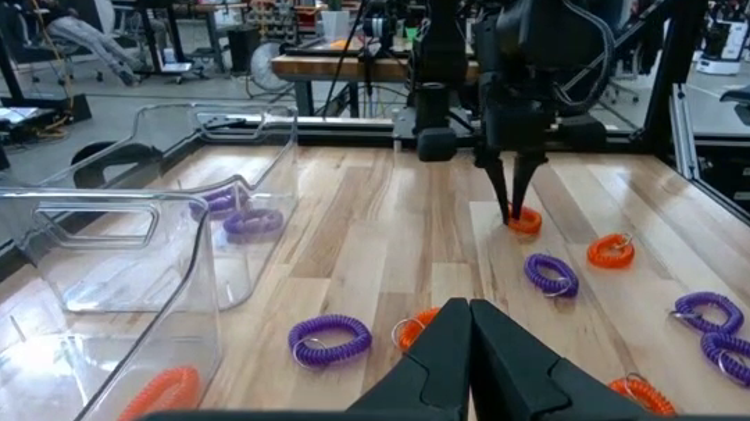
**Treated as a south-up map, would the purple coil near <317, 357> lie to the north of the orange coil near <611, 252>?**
yes

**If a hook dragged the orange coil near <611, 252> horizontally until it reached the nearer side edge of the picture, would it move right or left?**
right

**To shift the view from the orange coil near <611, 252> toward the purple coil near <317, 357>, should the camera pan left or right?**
left

